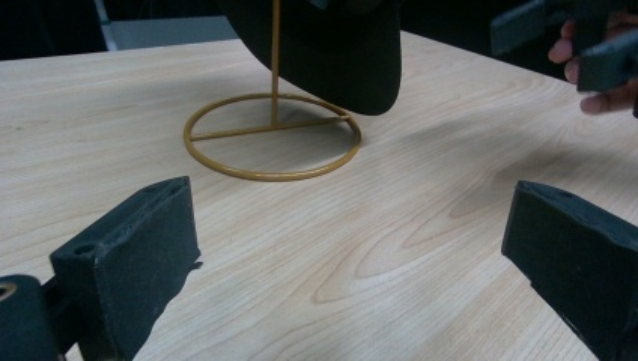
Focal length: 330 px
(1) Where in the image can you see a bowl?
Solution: This photo doesn't show any bowl.
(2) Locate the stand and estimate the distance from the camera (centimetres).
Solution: column 273, row 137, 29.4 centimeters
